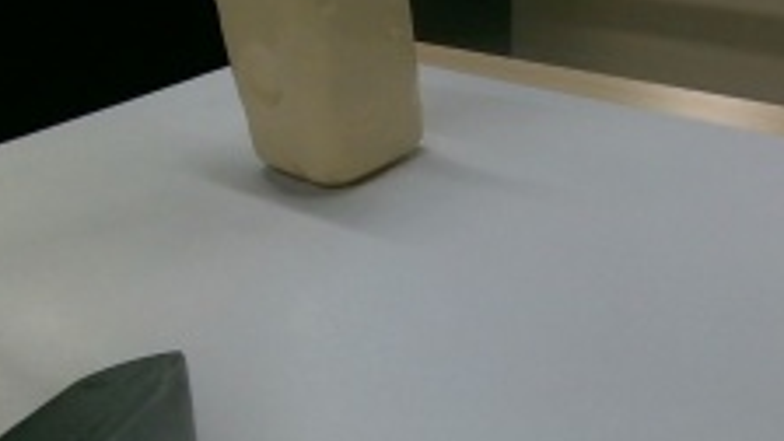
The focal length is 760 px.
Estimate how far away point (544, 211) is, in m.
0.379
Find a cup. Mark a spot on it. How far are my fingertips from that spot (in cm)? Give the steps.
Where the fingertips would meet: at (551, 371), depth ≈ 11.2 cm
Cup: at (309, 1), depth ≈ 35.8 cm
Forward = object depth - fingertip depth = 35.8 - 11.2 = 24.6 cm
Right of the fingertips ≈ -9.5 cm
Down from the fingertips ≈ -16.0 cm
Straight-line distance = sqrt(forward^2 + right^2 + down^2) = sqrt(24.6^2 + (-9.5)^2 + (-16.0)^2) = 30.8 cm
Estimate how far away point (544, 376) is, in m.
0.276
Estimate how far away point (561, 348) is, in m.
0.289
